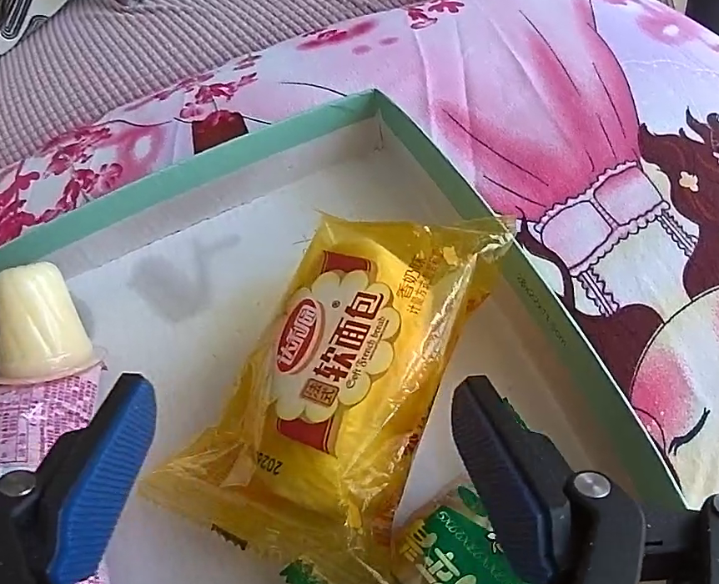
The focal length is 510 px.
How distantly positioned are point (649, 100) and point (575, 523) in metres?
0.216

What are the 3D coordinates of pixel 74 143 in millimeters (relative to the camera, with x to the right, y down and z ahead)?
(-165, -85, 257)

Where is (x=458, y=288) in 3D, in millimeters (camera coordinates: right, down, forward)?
(25, -1, 130)

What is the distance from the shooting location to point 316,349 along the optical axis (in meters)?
0.125

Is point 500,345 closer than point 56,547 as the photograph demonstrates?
No

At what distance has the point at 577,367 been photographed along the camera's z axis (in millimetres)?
134

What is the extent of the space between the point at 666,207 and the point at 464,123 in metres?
0.097

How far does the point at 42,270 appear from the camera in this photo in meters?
0.151

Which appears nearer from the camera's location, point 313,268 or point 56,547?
point 56,547

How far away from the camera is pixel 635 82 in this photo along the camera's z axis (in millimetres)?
218

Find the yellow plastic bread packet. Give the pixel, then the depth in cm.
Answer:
(346, 374), 11.8 cm

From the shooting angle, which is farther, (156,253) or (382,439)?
(156,253)

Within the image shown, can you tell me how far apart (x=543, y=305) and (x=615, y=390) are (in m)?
0.034

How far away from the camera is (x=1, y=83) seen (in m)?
0.320

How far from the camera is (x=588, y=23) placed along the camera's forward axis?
25.2 cm

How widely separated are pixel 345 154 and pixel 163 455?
0.139 m

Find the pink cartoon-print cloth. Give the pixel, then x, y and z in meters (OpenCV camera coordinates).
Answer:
(706,172), at (0.153, -0.047, 0.182)

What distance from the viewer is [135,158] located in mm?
237

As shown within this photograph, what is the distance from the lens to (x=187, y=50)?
0.303m
